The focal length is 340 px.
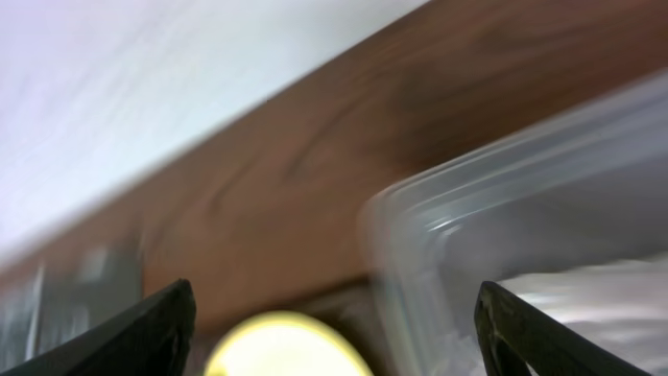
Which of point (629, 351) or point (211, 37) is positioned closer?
point (629, 351)

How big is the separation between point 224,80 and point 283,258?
0.20m

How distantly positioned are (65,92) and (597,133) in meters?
0.47

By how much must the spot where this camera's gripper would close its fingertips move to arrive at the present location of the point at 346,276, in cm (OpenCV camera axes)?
(1.3, 4.3, 20.1)

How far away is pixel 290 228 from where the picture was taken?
33.5 cm

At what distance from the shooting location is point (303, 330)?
0.941 ft

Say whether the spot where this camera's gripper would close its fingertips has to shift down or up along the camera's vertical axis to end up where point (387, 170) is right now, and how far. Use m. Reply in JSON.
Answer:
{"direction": "up", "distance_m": 0.049}

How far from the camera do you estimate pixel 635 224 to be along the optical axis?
22.2 centimetres

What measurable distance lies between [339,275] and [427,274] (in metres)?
0.08

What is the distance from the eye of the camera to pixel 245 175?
0.38 metres

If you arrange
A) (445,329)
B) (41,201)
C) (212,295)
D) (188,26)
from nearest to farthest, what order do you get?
(445,329)
(188,26)
(212,295)
(41,201)

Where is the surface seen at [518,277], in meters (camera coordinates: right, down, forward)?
(0.127, 0.062, 0.228)

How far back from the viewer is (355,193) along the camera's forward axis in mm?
316

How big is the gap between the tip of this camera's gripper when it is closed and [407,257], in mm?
194

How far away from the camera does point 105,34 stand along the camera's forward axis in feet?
0.95

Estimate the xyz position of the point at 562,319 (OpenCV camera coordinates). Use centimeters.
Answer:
(14.0, 8.0, 20.3)

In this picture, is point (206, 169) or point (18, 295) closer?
point (206, 169)

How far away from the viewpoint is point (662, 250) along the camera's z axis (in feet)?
0.69

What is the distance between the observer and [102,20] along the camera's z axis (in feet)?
0.91

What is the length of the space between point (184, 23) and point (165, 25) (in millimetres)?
16

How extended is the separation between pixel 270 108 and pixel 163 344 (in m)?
0.34

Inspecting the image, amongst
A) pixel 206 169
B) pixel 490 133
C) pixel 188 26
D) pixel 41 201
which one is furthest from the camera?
pixel 41 201

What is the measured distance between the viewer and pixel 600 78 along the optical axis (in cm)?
25.8

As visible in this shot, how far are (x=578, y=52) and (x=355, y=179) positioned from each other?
20.9cm

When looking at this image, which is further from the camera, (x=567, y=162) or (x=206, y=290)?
(x=206, y=290)

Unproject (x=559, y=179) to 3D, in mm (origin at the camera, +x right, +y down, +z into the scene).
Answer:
(168, -5, 246)

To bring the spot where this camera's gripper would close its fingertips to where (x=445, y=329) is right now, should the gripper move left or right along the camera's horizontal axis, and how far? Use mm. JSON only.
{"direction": "right", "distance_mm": 84}
